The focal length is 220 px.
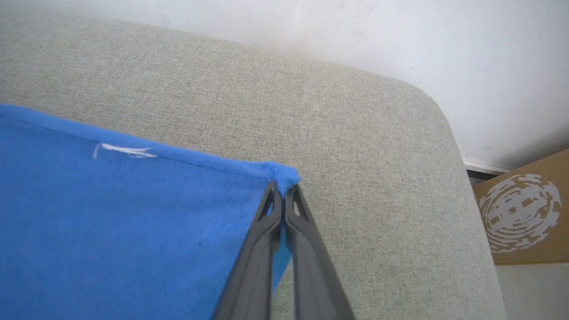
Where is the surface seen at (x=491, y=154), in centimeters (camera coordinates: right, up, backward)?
(57.4, 1.2, -58.5)

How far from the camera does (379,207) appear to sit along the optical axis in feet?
0.648

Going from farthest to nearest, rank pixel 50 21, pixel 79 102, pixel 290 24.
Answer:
pixel 290 24, pixel 50 21, pixel 79 102

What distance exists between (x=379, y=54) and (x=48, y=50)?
447 millimetres

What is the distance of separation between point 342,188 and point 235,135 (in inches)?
4.25

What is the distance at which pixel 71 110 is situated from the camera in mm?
179

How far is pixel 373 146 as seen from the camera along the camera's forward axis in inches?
9.06

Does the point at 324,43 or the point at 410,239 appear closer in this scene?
the point at 410,239

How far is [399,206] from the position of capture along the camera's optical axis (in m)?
0.203

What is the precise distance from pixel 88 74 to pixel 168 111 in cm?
9.0

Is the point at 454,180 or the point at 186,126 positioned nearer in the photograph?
the point at 186,126

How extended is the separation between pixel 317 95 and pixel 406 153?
0.118 metres

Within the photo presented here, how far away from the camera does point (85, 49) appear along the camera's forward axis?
219 mm

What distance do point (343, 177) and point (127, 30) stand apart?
29.5 cm

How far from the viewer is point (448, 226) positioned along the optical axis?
21.1cm

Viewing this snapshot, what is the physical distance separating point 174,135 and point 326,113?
0.152m

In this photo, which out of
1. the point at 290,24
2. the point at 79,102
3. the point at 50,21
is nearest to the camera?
the point at 79,102

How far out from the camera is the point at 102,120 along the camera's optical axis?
0.590ft

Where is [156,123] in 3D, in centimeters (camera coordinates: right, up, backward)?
(-11.0, 3.0, -18.8)

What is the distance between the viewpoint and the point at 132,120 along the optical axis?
185 millimetres

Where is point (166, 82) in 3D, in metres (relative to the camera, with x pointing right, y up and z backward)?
(-0.117, 0.076, -0.215)

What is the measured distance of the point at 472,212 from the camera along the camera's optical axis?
0.763 feet

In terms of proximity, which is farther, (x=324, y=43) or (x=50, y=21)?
(x=324, y=43)
